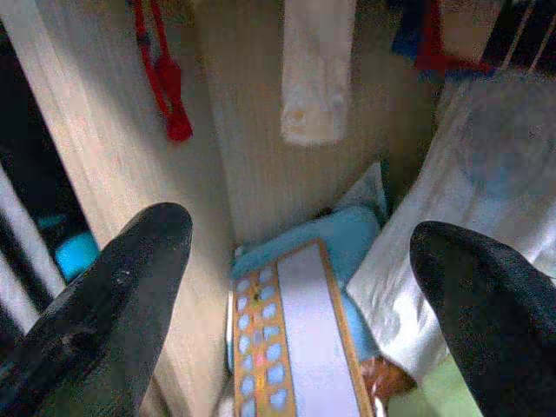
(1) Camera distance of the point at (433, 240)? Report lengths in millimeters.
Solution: About 93 millimeters.
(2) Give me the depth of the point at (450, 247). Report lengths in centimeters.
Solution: About 8 centimeters.
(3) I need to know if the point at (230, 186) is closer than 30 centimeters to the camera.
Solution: No.
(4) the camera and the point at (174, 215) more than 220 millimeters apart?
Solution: No.
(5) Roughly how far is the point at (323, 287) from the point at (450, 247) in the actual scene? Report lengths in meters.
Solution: About 0.49 meters.
